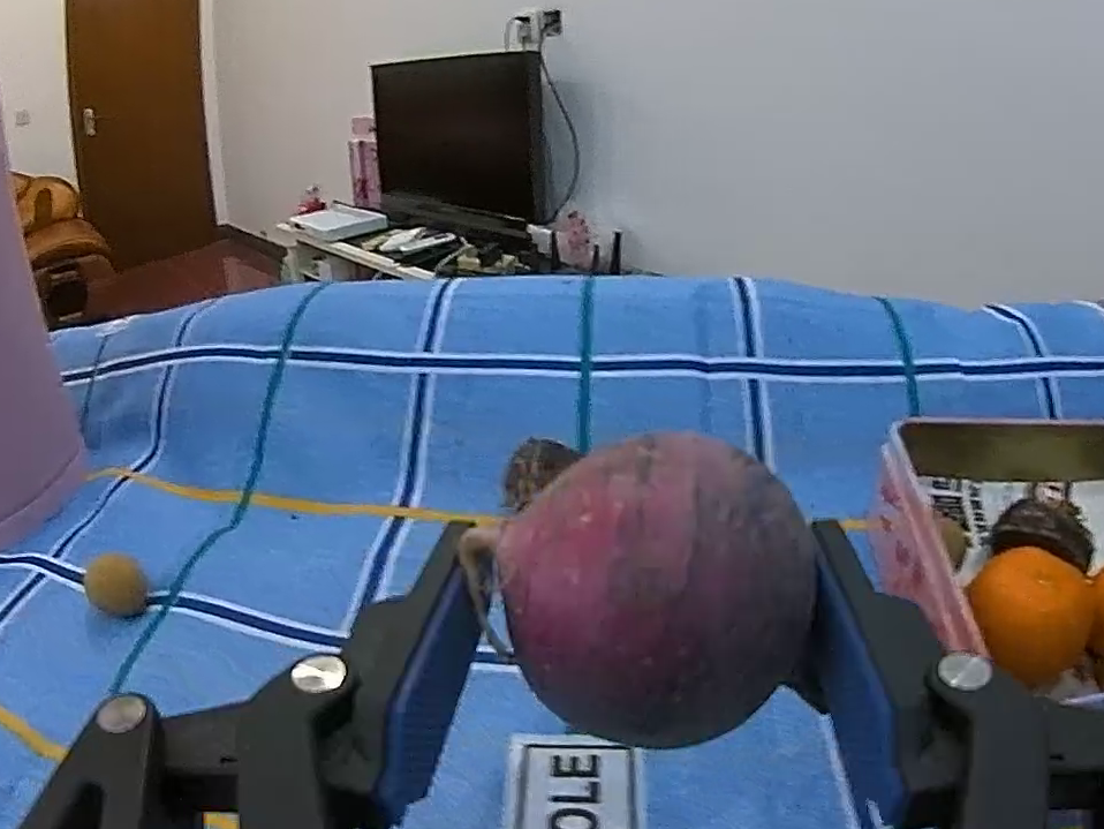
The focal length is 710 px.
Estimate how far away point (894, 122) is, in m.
1.23
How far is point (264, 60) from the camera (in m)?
2.92
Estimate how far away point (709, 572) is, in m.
0.09
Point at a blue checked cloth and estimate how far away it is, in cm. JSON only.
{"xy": [301, 377], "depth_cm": 32.2}
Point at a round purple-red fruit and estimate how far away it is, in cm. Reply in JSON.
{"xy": [659, 575], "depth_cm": 9.1}
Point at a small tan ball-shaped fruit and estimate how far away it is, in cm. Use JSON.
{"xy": [115, 580], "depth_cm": 19.9}
